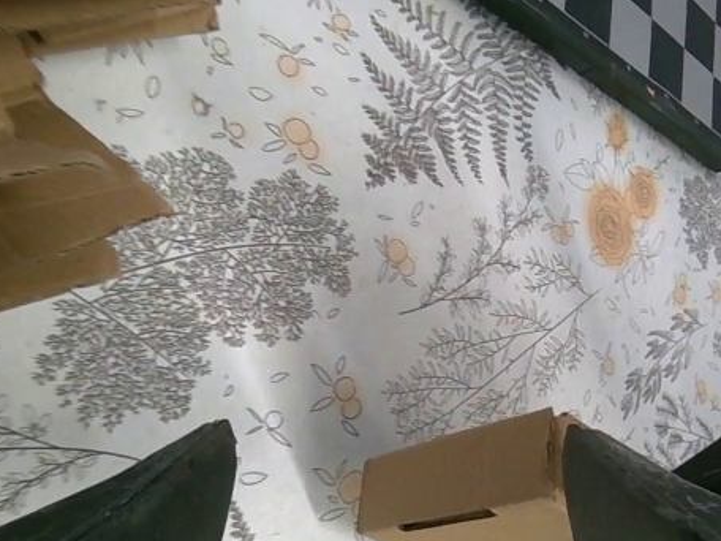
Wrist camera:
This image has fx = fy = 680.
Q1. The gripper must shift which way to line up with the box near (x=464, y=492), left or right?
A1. I'm going with right.

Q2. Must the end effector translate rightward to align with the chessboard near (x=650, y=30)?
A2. yes

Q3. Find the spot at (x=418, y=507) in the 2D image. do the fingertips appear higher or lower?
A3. In the 2D image, the fingertips appear higher than the spot at (x=418, y=507).

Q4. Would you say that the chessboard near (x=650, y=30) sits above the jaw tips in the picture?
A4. Yes.

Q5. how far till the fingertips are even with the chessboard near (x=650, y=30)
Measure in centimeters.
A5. I'd say 29.4 centimeters.

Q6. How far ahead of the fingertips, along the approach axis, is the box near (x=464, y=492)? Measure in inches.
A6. About 0.5 inches, forward only.

